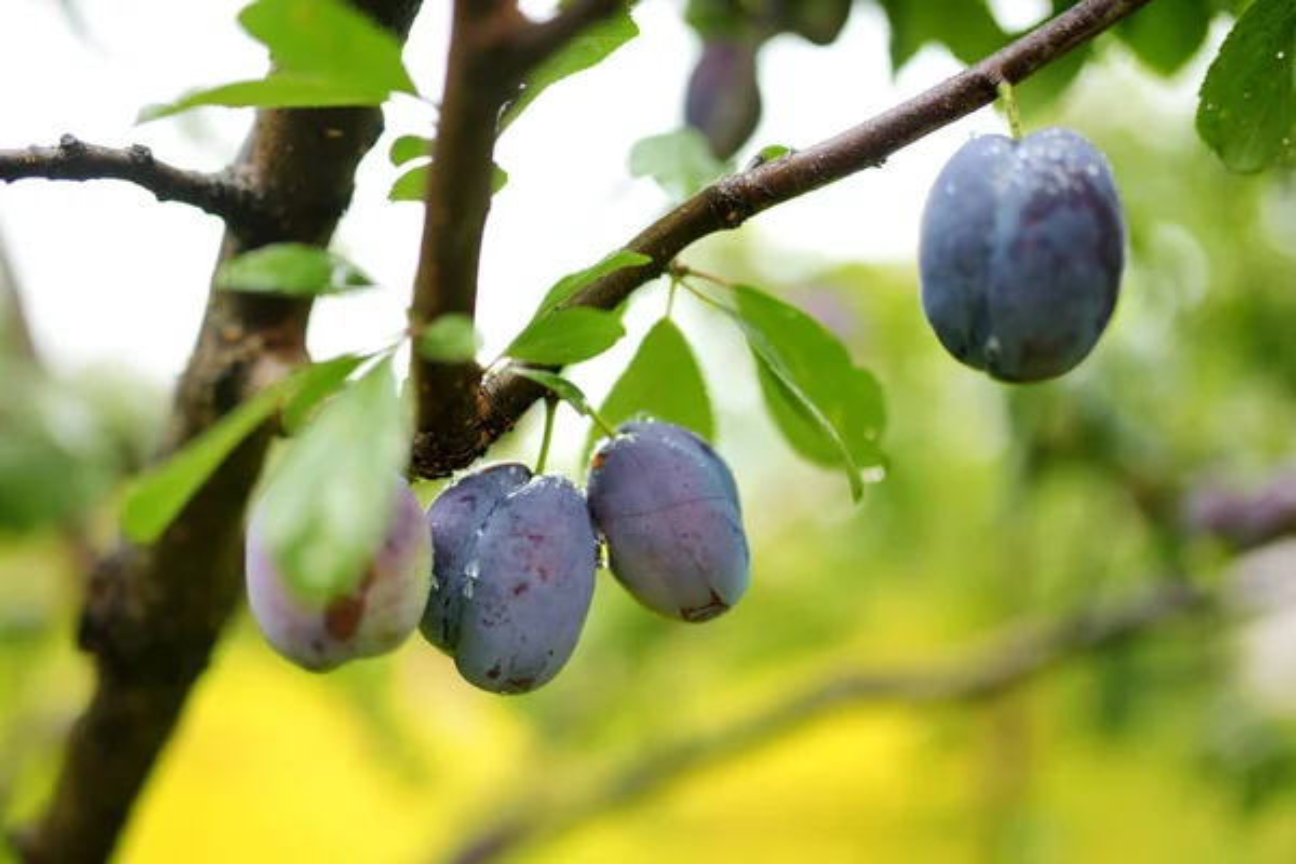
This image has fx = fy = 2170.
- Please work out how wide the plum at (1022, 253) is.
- 0.039 m.
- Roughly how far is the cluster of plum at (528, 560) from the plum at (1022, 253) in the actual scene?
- 0.113 m.
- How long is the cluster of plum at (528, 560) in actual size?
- 0.098 m.
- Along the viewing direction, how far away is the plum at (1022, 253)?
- 0.403 m.
